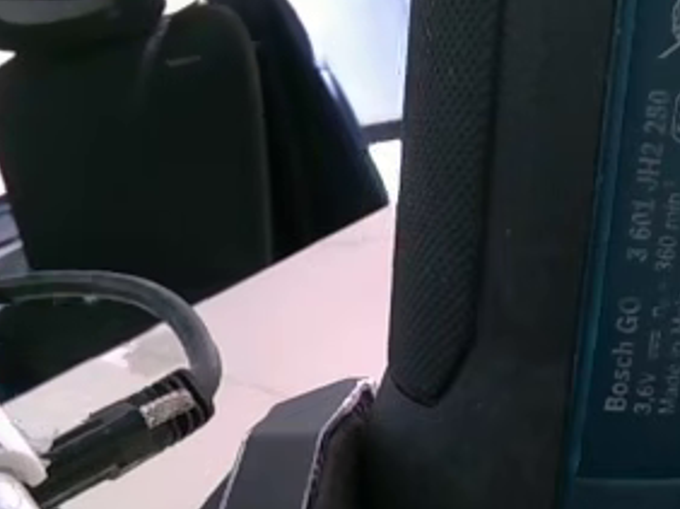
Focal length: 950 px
The image puts the spot at pixel column 575, row 8 at a depth of 6.5 centimeters.
The image puts the spot at pixel column 507, row 114 at a depth of 6.8 centimeters.
The image puts the spot at pixel column 601, row 261 at a depth of 6.6 centimeters.
The image puts the spot at pixel column 408, row 206 at a depth of 7.5 centimeters.
The image puts the spot at pixel column 594, row 329 at a depth of 6.7 centimeters.
The image puts the spot at pixel column 476, row 360 at a depth of 7.1 centimeters.
